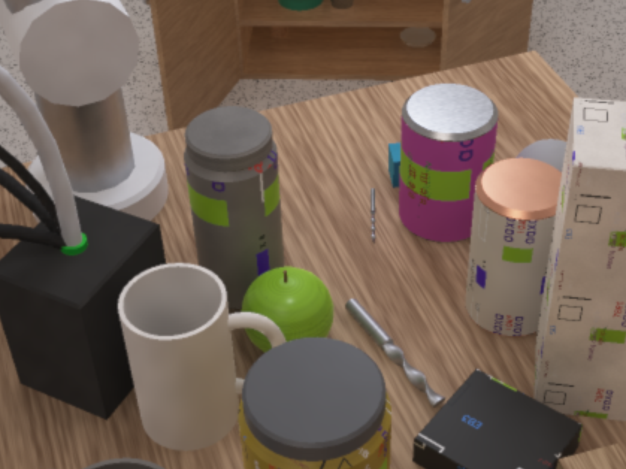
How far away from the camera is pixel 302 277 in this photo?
2.551 feet

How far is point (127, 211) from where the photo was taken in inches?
35.02

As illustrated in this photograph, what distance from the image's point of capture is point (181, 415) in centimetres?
71.6

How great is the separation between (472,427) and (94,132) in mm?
372

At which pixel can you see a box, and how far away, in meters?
[619,254], 0.650 meters

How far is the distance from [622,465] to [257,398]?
24.7 centimetres

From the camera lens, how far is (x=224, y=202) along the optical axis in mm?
762

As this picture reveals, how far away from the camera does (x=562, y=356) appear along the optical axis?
71.6 centimetres

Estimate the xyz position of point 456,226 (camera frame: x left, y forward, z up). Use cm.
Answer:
(-11.4, 87.2, 0.7)

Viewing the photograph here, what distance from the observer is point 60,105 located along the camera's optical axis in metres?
0.838

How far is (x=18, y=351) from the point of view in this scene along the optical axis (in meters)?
0.759

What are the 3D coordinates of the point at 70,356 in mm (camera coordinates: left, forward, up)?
(160, 729, -81)

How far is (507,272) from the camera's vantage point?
0.763 m

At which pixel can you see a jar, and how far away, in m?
[315, 463], 0.567 m

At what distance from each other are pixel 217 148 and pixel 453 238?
23.1 centimetres
